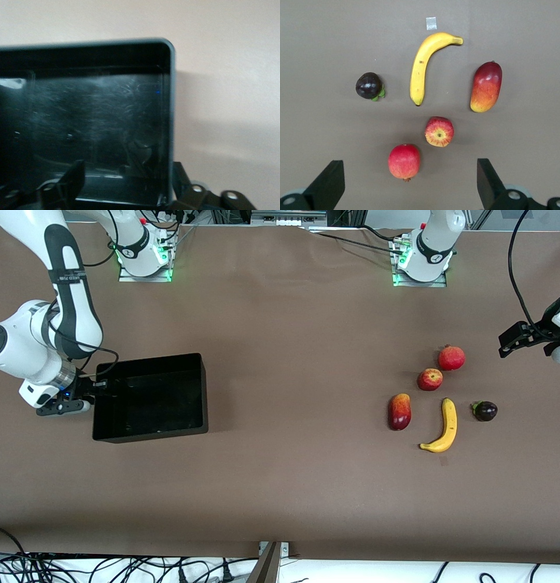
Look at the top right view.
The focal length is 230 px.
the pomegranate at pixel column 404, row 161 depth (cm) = 50.7
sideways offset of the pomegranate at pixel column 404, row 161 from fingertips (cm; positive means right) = -4.0
